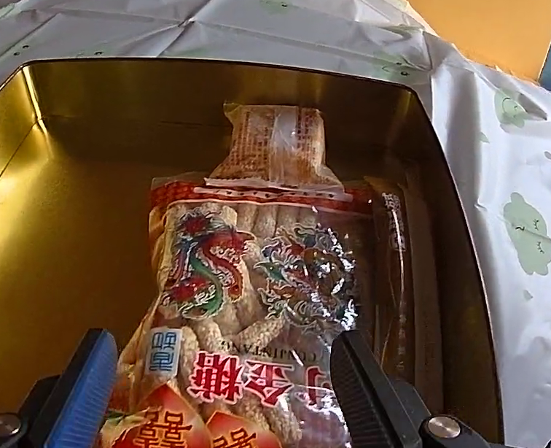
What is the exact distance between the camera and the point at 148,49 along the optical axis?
1.254 ft

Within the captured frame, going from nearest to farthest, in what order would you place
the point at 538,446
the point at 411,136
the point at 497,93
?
the point at 538,446
the point at 411,136
the point at 497,93

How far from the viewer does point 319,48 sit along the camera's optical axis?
1.324ft

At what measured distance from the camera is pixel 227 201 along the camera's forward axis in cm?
23.8

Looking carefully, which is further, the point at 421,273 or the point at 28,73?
the point at 28,73

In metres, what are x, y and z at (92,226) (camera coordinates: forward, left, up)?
(0.246, 0.106, -0.002)

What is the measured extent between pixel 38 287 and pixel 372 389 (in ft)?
0.634

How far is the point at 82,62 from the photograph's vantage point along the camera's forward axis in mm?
272

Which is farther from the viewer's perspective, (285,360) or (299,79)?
(299,79)

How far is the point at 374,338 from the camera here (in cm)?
20.0

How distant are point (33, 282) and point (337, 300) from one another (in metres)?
0.161

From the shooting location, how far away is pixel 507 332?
22.3 centimetres

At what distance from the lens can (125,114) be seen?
30.6 cm

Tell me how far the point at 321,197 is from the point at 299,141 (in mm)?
39

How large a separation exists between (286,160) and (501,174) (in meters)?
0.176

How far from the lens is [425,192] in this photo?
9.95 inches

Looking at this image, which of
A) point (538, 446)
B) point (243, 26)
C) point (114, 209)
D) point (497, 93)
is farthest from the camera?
point (243, 26)

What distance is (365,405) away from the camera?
8.9cm

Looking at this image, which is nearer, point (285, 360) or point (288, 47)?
point (285, 360)

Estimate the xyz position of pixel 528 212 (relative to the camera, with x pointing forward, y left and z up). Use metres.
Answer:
(0.291, -0.186, 0.008)

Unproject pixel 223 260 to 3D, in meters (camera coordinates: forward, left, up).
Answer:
(0.211, 0.025, -0.017)

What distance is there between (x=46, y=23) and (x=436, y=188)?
0.437 meters

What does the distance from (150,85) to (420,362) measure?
240 millimetres
